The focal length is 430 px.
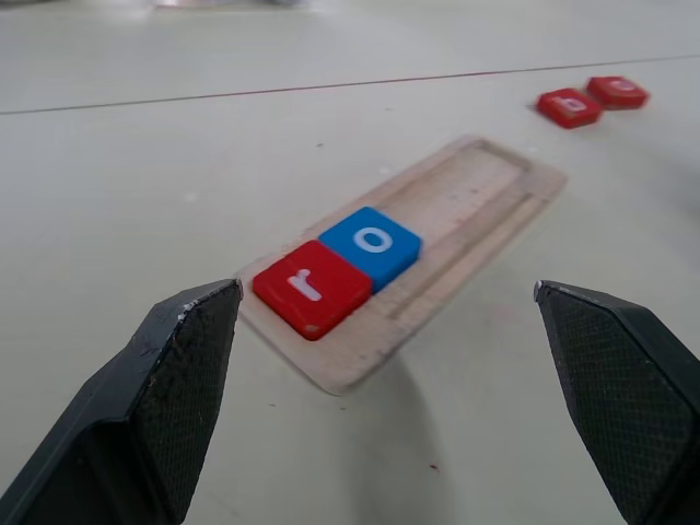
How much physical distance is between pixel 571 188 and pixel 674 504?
0.200 m

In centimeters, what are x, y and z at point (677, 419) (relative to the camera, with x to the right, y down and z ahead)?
(4.6, 2.1, 5.9)

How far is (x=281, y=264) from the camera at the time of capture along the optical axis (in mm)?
162

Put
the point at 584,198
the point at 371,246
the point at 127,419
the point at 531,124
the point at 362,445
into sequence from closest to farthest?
1. the point at 127,419
2. the point at 362,445
3. the point at 371,246
4. the point at 584,198
5. the point at 531,124

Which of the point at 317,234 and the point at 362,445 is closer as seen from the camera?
the point at 362,445

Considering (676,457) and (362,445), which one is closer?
(676,457)

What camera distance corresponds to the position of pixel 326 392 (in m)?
0.134

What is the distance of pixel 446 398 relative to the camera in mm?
137

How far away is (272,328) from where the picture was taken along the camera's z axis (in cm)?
14.9

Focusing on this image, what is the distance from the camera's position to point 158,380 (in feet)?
0.205

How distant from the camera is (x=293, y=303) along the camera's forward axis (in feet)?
0.496

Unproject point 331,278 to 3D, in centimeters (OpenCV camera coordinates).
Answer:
(-0.7, 0.4, 16.0)

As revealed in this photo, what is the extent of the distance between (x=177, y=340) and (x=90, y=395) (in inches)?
0.55

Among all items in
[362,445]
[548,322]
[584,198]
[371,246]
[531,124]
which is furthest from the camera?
[531,124]

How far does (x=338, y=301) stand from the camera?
0.153 m

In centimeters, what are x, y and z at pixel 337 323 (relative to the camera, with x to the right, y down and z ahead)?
(-0.5, 2.0, 15.1)

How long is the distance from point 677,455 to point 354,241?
0.129m

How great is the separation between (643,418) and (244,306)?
12.2cm

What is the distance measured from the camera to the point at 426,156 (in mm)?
239

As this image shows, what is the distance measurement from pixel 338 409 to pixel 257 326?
4.1cm

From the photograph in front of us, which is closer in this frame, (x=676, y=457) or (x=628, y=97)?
(x=676, y=457)

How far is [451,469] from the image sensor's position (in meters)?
0.121

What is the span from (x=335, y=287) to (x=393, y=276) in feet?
0.085
